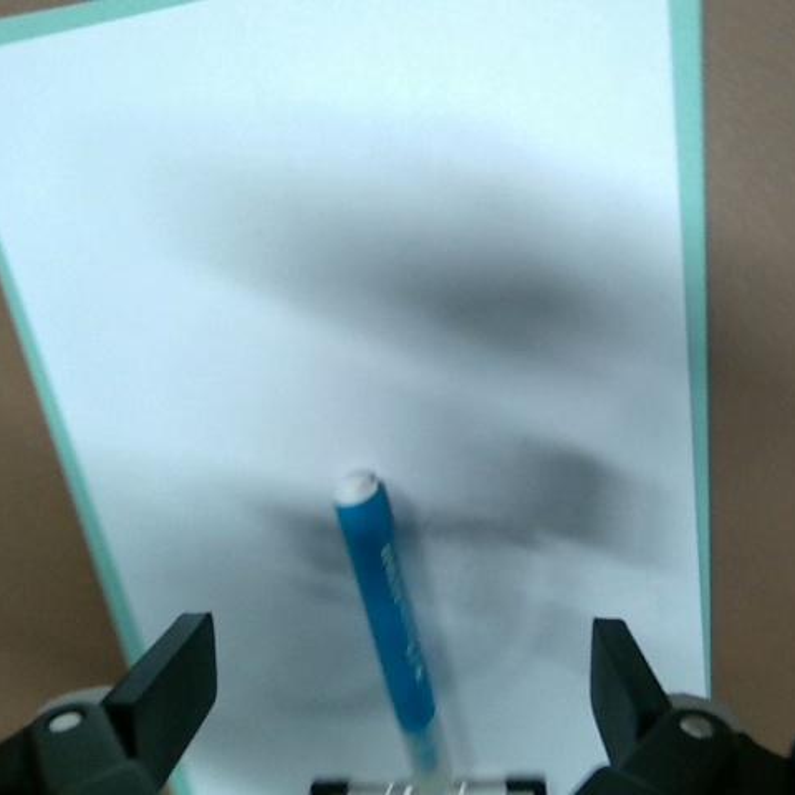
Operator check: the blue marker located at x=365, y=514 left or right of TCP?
Left
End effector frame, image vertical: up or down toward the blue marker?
Up
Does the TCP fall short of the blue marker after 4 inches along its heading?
No
